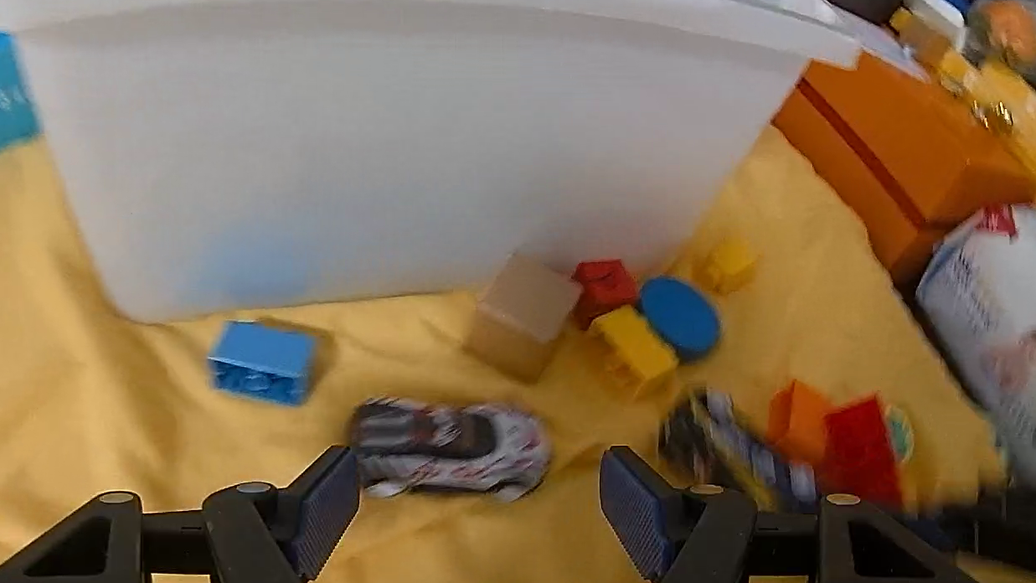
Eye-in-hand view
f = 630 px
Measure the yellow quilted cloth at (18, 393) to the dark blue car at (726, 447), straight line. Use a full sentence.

The yellow quilted cloth at (18, 393) and the dark blue car at (726, 447) are 0.229 m apart.

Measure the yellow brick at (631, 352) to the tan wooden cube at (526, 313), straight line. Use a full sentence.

The yellow brick at (631, 352) and the tan wooden cube at (526, 313) are 0.044 m apart.

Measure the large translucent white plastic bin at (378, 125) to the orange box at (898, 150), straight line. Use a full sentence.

The large translucent white plastic bin at (378, 125) and the orange box at (898, 150) are 0.309 m apart.

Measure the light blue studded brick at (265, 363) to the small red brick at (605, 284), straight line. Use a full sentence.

The light blue studded brick at (265, 363) and the small red brick at (605, 284) are 0.128 m apart.

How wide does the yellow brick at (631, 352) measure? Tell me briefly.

The yellow brick at (631, 352) is roughly 0.033 m across.

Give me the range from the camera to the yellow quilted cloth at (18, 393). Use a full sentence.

From the look of it, the yellow quilted cloth at (18, 393) is 0.166 m from the camera.

